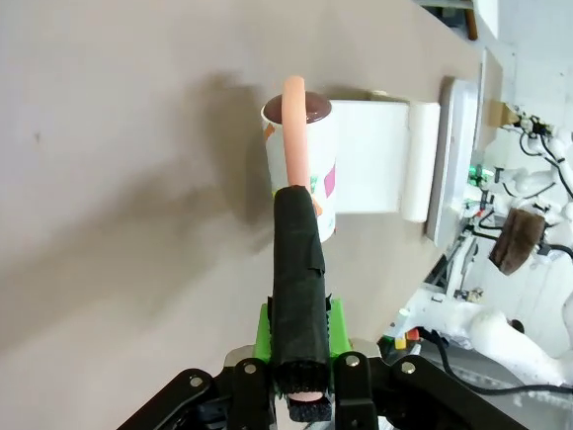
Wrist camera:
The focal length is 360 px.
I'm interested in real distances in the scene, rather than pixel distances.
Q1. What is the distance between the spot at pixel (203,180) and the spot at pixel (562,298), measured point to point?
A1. About 428.8cm apart.

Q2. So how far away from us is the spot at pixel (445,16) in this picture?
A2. Somewhere near 306.3cm.

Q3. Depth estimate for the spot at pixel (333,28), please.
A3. Close to 28.8cm.

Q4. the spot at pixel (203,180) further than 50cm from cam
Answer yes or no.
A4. No

